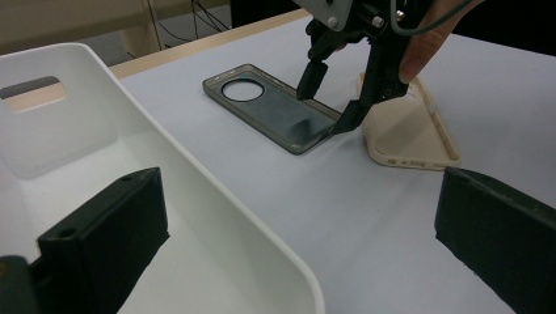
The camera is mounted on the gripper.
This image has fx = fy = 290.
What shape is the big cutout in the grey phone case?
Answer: Round
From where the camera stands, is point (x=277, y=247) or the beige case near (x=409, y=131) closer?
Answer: Point (x=277, y=247).
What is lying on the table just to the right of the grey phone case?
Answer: A beige phone case is lying next to it.
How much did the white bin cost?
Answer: Can't tell from the photo
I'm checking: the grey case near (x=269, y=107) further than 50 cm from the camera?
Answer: No.
